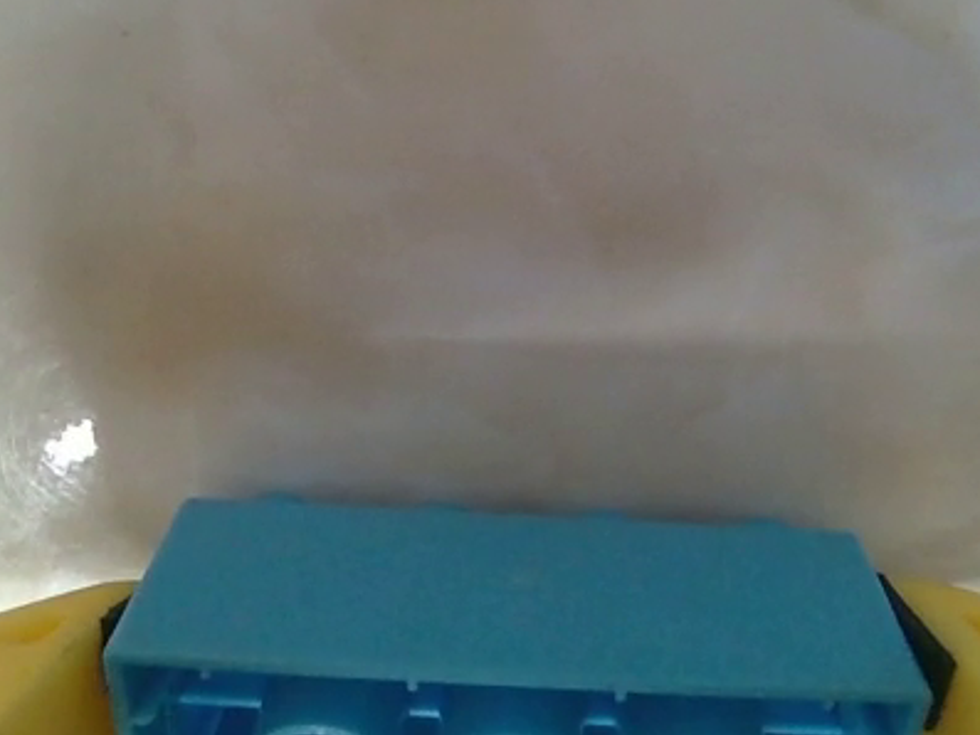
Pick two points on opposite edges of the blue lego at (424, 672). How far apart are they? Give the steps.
Actual size ≈ 6.5 cm
Opposite edges: (107, 672), (919, 672)
Apparent size = 919 - 107 = 812 px
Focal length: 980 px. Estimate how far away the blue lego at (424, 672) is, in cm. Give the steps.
Depth = focal length · actual size / apparent size = 980 · 6.5 / 812 = 7.8 cm
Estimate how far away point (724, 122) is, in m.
0.080
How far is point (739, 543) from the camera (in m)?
0.089
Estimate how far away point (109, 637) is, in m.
0.081
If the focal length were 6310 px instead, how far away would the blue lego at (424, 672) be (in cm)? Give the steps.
Depth = focal length · actual size / apparent size = 6310 · 6.5 / 812 = 50.5 cm
